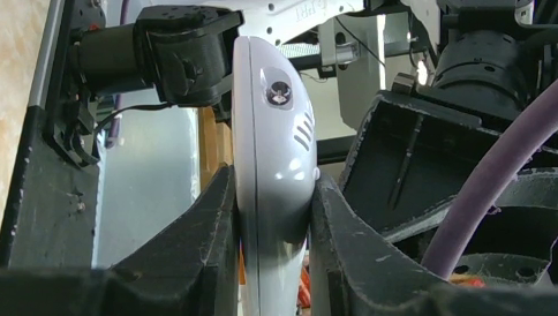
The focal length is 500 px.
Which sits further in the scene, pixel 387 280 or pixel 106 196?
pixel 106 196

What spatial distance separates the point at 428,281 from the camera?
0.077m

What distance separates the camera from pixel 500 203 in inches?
8.51

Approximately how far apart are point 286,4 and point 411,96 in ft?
0.881

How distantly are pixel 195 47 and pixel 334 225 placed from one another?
338 mm

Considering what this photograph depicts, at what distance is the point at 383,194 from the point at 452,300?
0.173 meters

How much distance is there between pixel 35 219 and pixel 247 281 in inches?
11.20

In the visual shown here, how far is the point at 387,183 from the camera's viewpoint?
21.4cm

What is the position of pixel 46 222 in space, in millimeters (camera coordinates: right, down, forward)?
(-172, 47, 370)

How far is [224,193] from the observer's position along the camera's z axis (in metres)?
0.122

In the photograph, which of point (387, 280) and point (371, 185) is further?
point (371, 185)

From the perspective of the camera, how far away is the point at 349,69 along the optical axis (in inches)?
43.04

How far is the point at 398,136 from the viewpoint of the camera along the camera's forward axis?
0.759 feet

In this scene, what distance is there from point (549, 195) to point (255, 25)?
304 millimetres

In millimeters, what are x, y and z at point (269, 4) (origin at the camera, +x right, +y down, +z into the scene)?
(-9, -146, 461)

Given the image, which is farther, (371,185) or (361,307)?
(371,185)

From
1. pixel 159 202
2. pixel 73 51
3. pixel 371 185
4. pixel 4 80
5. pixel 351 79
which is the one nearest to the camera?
pixel 371 185

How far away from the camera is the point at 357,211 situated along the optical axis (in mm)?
204

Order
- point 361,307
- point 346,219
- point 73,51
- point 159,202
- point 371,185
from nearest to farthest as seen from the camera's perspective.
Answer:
point 361,307 → point 346,219 → point 371,185 → point 73,51 → point 159,202

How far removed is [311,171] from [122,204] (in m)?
0.459

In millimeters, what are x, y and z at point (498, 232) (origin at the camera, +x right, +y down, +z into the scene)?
(106, 36, 244)

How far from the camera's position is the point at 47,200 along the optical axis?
14.79 inches

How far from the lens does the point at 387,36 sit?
1.000 m
